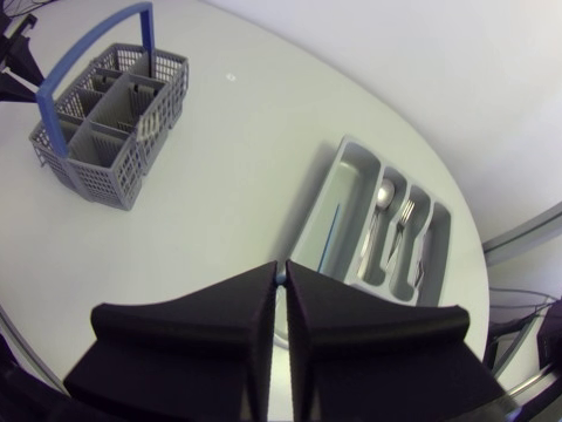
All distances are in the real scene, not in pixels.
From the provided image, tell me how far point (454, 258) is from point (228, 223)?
49.2 centimetres

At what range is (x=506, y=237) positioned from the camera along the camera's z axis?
0.510m

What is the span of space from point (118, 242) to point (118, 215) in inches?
1.58

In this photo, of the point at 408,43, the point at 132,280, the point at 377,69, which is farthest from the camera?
the point at 377,69

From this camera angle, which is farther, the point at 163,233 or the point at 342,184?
the point at 342,184

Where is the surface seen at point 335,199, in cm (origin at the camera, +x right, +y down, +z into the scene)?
(9.4, -1.9, 45.6)

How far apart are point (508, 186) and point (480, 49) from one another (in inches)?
17.44

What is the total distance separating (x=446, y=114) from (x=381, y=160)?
1.121 feet

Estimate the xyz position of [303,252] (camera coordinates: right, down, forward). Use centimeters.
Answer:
(3.4, 6.3, 39.7)

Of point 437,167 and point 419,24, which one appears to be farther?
point 437,167

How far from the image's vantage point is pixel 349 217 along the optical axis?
44.8 centimetres

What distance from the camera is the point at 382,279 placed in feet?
1.220

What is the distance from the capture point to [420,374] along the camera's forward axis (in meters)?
0.034

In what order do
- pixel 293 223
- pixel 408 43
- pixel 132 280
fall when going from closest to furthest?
pixel 132 280
pixel 293 223
pixel 408 43

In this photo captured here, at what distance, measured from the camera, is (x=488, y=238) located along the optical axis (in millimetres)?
791

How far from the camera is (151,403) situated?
27 mm

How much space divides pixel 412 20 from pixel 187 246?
0.668 metres

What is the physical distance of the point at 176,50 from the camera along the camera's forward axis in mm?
497

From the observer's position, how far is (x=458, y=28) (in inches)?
15.77

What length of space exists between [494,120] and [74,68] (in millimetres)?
1043

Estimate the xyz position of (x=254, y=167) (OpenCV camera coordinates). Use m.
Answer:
(-0.044, -0.072, 0.435)

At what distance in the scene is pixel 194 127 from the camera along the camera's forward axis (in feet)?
1.411

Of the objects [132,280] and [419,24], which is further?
[419,24]
